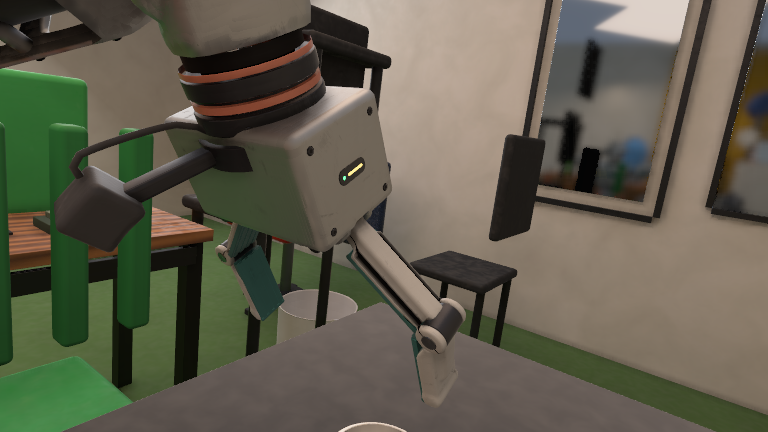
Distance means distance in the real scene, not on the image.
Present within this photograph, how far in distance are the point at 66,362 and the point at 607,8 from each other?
2.91m

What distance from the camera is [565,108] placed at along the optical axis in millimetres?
2721

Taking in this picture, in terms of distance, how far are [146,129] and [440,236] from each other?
3160mm

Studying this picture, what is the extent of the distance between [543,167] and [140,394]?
2426 mm

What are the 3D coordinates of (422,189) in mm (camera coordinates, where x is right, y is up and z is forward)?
(283, 194, 3360)

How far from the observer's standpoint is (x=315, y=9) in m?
1.47

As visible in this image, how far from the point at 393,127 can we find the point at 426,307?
3.31 m

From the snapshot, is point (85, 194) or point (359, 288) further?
point (359, 288)

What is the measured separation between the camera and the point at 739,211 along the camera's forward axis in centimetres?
228.6

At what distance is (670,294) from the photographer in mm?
2505

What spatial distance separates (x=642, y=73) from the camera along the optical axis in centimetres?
247.7

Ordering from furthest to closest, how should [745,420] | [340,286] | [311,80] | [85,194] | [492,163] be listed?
[340,286] → [492,163] → [745,420] → [311,80] → [85,194]

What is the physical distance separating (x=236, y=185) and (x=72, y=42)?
3.77 inches

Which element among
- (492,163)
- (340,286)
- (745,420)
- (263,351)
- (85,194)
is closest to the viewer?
(85,194)

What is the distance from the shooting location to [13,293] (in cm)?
111.5

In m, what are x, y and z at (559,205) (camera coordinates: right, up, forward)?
(1.065, 0.064, 2.779)

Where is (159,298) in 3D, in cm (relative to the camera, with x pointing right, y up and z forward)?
(-137.3, -50.5, 280.1)

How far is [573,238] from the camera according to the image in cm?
277.4

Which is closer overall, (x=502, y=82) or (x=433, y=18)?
(x=502, y=82)

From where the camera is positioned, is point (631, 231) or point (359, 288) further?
point (359, 288)

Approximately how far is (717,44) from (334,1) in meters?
2.64

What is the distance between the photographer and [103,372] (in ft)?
6.53

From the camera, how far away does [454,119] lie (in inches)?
124.56
